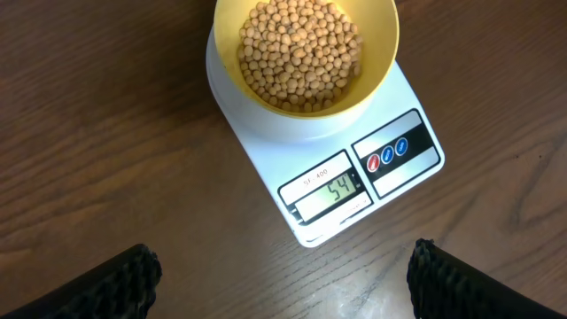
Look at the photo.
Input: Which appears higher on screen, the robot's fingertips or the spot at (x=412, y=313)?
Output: the robot's fingertips
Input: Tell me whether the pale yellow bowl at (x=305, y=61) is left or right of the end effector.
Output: right
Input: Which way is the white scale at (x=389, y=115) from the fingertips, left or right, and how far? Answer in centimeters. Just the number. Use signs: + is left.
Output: -8.9
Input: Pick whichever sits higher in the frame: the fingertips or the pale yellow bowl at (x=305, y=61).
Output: the pale yellow bowl at (x=305, y=61)
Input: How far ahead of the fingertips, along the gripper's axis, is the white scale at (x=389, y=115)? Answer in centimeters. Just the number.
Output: 16.9
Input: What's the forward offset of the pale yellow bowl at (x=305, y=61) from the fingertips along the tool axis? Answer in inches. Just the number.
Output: 6.1
